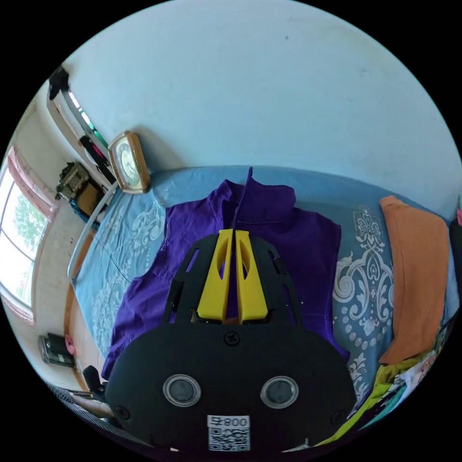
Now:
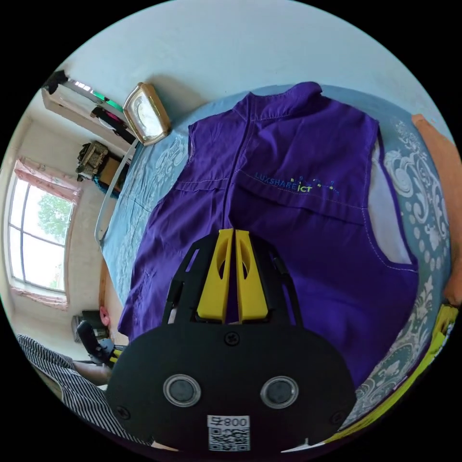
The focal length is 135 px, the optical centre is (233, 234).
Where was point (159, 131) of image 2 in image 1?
[138, 185]
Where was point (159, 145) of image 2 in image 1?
[137, 200]
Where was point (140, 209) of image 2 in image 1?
[116, 270]
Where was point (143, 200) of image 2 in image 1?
[119, 262]
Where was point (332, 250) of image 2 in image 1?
hidden
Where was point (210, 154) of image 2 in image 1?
[183, 245]
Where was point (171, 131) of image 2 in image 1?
[149, 188]
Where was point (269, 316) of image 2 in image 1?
on the gripper
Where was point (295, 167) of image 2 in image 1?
hidden
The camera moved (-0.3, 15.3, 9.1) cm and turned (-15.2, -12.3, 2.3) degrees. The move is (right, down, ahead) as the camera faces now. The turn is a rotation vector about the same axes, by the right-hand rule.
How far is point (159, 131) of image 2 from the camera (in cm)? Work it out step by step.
Same point in image 1: (138, 185)
Lens distortion: too large to triangulate
Depth ≈ 60.0 cm
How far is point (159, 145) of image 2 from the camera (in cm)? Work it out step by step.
Same point in image 1: (137, 200)
Lens distortion: too large to triangulate
Depth ≈ 62.4 cm
